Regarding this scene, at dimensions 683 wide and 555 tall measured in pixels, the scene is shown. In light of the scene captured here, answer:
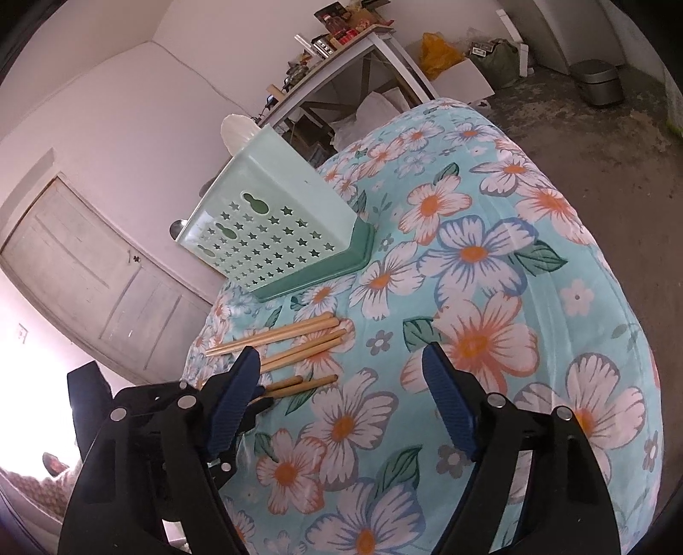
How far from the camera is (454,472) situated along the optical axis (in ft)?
0.272

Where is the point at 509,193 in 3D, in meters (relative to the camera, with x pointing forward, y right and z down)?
(0.144, 0.117, -0.061)

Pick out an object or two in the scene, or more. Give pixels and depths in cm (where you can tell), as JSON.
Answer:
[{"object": "grey bin", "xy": [598, 81]}, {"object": "chopsticks", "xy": [299, 330], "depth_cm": 22.5}, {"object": "holder", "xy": [273, 222], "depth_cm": 21.4}]

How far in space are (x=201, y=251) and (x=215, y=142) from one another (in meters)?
2.239

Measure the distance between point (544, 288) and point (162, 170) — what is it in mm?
2244

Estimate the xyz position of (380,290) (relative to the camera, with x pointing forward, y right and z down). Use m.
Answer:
(0.185, 0.030, 0.006)

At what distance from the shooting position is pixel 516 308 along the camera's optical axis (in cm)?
10.8

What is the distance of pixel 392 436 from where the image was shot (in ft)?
0.381

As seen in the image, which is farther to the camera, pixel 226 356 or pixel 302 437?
pixel 226 356

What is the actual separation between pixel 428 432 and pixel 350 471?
0.049 meters

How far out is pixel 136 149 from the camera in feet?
4.595

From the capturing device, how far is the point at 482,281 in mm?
129

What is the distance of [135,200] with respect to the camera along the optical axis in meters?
1.413

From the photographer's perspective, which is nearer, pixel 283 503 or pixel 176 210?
pixel 283 503

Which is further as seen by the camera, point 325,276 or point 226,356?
point 226,356

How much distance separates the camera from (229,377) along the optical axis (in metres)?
0.084

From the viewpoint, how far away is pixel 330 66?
72.3 cm

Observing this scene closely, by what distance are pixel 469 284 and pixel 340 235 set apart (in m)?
0.117
